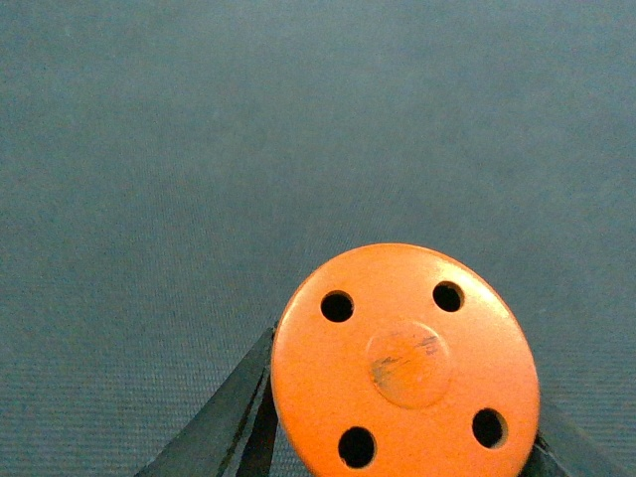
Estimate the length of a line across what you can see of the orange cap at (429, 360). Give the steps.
Actual size ≈ 4.7 cm
Opposite edges: (272, 360), (533, 360)
Size in pixels = 533 - 272 = 261 px
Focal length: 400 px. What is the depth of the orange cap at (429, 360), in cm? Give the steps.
Distance from the camera = focal length * actual size / size in pixels = 400 * 4.7 / 261 = 7.2 cm
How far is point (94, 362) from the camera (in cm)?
17.8
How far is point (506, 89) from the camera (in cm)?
34.7
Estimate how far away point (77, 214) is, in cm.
23.0
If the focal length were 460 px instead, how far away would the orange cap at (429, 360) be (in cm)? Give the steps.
Distance from the camera = focal length * actual size / size in pixels = 460 * 4.7 / 261 = 8.3 cm
